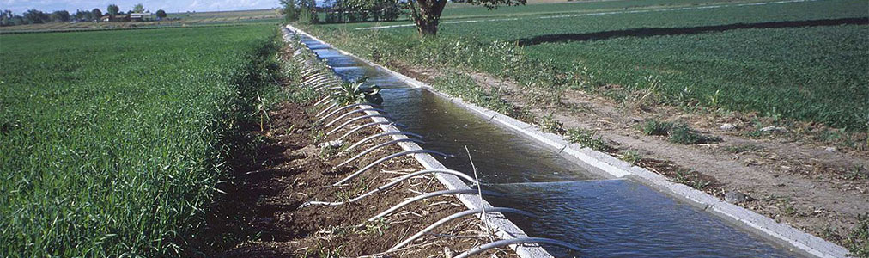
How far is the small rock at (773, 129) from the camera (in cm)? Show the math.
Edges: (759, 129), (786, 130)
Physical size: about 29.9 cm
Size in pixels = sqrt((786 - 759)^2 + (130 - 129)^2) = 27 px
Focal length: about 580 px
Depth = focal length * physical size / size in pixels = 580 * 29.9 / 27 = 642.3 cm
